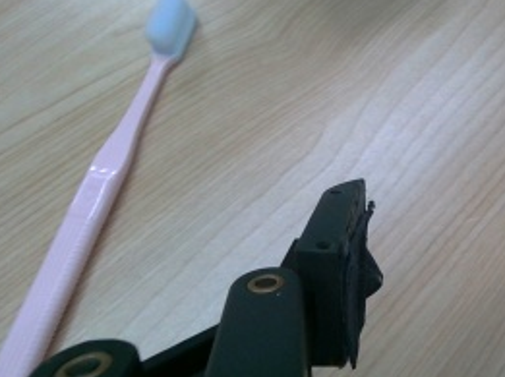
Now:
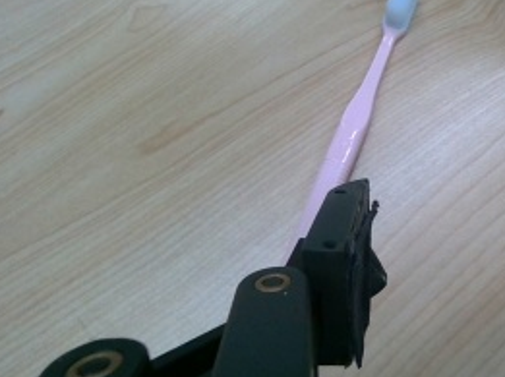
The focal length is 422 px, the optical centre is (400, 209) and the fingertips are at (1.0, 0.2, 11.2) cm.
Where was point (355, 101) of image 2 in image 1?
[109, 144]
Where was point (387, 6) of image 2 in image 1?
[147, 31]
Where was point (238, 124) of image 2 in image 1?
out of view
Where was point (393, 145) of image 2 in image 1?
[161, 189]
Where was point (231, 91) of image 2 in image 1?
out of view
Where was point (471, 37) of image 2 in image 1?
[259, 58]
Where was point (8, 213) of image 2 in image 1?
out of view
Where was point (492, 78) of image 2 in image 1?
[281, 103]
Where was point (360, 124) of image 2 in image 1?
[114, 170]
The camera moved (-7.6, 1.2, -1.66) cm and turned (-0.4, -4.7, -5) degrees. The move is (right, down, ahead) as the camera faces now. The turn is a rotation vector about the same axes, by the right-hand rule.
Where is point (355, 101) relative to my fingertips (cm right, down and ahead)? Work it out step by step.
In image 1: (109, 144)
Lens distortion: small
Without the rotation = (109, 144) rotated by (0.4, 4.7, 5) degrees = (163, 122)
Shift in x = 163 - 355 = -192 px
Pixels from centre = 163 - 400 = -237 px
Depth = (focal length · move right - pixels from centre · move ahead) / shift = (422 · (-7.6) - (-237) · (-1.66)) / (-192) = (-3207.2 - 393.42) / (-192) = -3600.62 / (-192) = 18.8 cm
Right of the camera = (x - centre x) · depth / focal length = (355 - 400) · 18.8 / 422 = -2.0 cm
Down from the camera = (y - centre y) · depth / focal length = (101 - 209) · 18.8 / 422 = -4.8 cm
Offset = (right, down, depth) - fingertips = (-2.0, -4.8, 18.8) - (1.0, 0.2, 11.2) = (-3.0, -5.0, 7.6) cm
If I closed now, would that point be between the fingertips? no
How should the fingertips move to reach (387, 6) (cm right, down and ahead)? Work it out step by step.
In image 1: (147, 31)
Lens distortion: small
Without the rotation = (147, 31) rotated by (0.4, 4.7, 5) degrees = (207, 16)
Shift in x = 207 - 387 = -180 px
Pixels from centre = 207 - 400 = -193 px
Depth = (focal length · move right - pixels from centre · move ahead) / shift = (422 · (-7.6) - (-193) · (-1.66)) / (-180) = (-3207.2 - 320.38) / (-180) = -3527.58 / (-180) = 19.6 cm
Right of the camera = (x - centre x) · depth / focal length = (387 - 400) · 19.6 / 422 = -0.6 cm
Down from the camera = (y - centre y) · depth / focal length = (6 - 209) · 19.6 / 422 = -9.4 cm
Offset = (right, down, depth) - fingertips = (-0.6, -9.4, 19.6) - (1.0, 0.2, 11.2) = (-1.6, -9.6, 8.4) cm
If I closed now, would that point be between the fingertips? no
